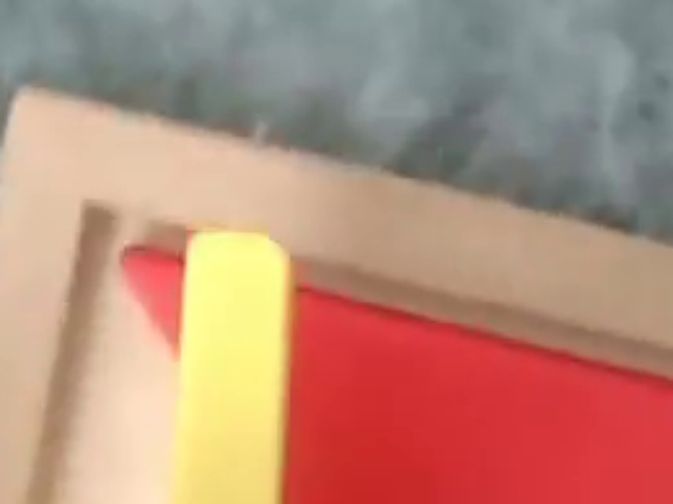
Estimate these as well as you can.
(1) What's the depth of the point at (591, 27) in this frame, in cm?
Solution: roughly 13.5 cm
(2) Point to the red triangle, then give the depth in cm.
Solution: (555, 492), 13.4 cm
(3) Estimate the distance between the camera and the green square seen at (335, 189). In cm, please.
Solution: not in frame
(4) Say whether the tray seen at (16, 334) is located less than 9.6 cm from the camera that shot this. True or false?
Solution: false
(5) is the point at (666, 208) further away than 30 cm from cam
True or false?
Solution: false
